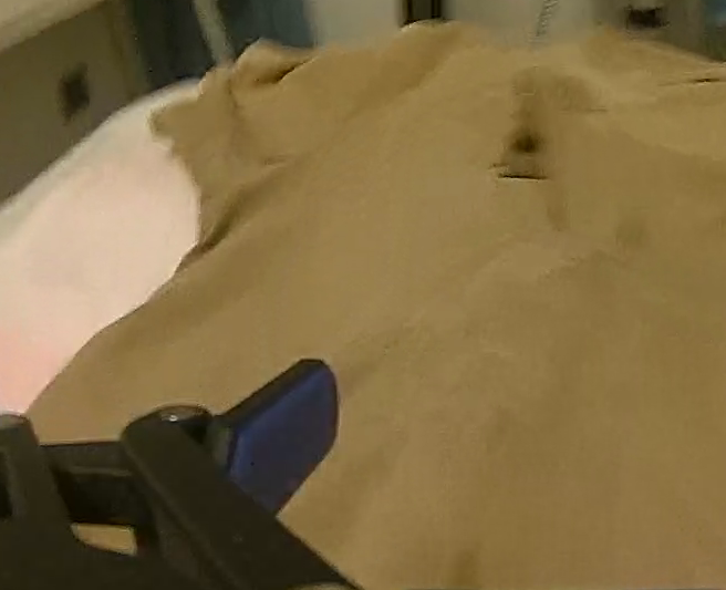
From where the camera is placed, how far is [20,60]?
1.744 metres

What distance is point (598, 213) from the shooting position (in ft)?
1.217

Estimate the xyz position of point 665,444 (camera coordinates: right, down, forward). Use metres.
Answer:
(0.099, 0.052, 0.262)

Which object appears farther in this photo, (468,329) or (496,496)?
(468,329)

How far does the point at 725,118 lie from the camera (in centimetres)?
40.8

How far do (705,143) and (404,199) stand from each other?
0.160 m

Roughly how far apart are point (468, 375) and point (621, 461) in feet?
0.236

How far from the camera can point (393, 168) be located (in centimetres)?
44.8

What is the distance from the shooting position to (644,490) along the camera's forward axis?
249 mm

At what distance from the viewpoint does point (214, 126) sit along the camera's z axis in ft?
1.710

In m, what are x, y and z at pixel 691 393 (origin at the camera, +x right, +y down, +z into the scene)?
(0.114, 0.037, 0.275)

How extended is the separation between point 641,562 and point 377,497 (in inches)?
3.59

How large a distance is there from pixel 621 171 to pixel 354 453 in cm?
19.8

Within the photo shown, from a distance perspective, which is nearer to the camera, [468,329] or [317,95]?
[468,329]

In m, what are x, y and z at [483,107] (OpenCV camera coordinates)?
(0.070, -0.110, 0.473)

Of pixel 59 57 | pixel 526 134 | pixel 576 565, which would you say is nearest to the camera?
pixel 576 565

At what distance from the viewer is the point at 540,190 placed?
0.401 m

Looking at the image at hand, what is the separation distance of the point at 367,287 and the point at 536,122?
0.144 m

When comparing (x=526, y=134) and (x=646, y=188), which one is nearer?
(x=646, y=188)

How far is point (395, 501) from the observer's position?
0.272 meters

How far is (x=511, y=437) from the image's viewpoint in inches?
11.09

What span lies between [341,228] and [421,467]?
17.1 cm

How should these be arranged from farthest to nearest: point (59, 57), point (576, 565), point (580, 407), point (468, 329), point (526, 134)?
point (59, 57), point (526, 134), point (468, 329), point (580, 407), point (576, 565)
